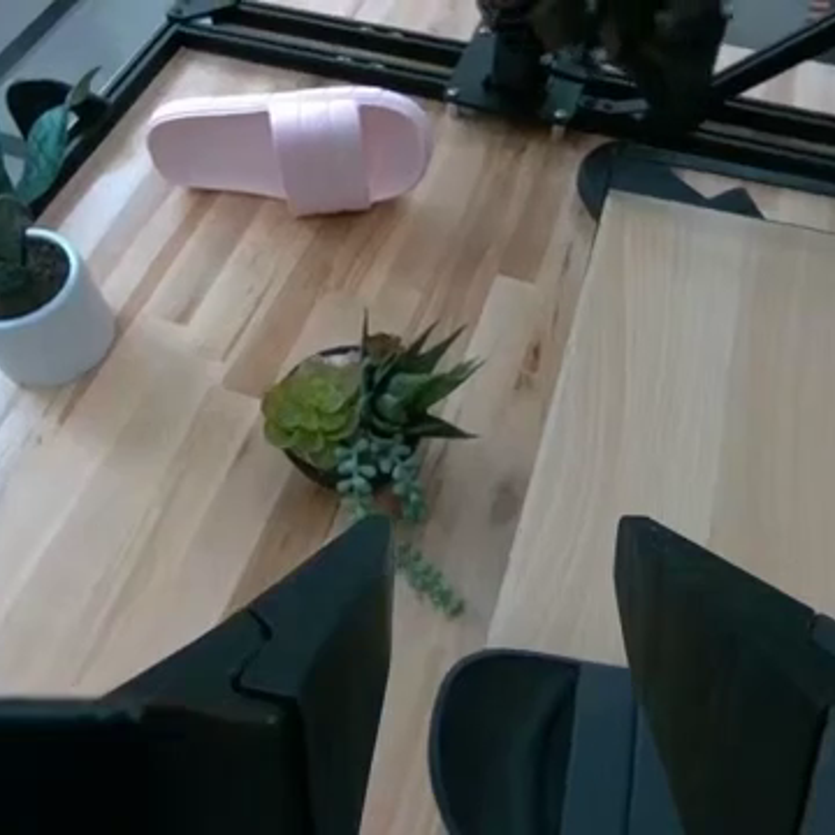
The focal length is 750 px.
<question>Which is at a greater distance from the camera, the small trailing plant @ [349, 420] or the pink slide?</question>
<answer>pink slide</answer>
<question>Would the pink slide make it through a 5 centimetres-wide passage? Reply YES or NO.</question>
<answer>NO</answer>
